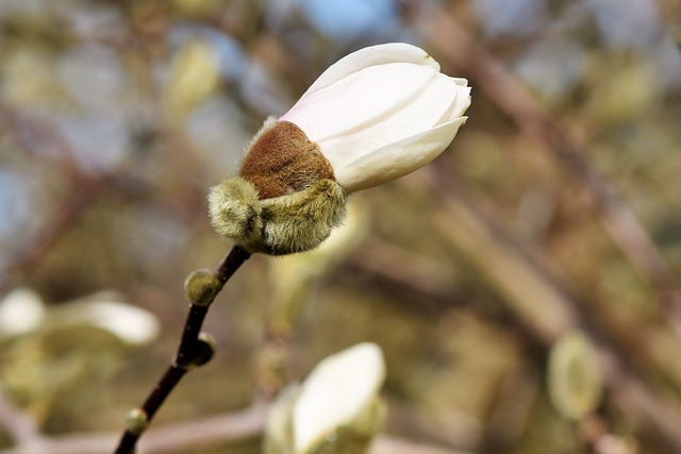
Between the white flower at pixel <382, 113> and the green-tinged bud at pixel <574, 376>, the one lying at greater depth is the green-tinged bud.
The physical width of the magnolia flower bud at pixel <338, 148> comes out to 2 cm.
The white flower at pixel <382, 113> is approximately 2 cm in width.
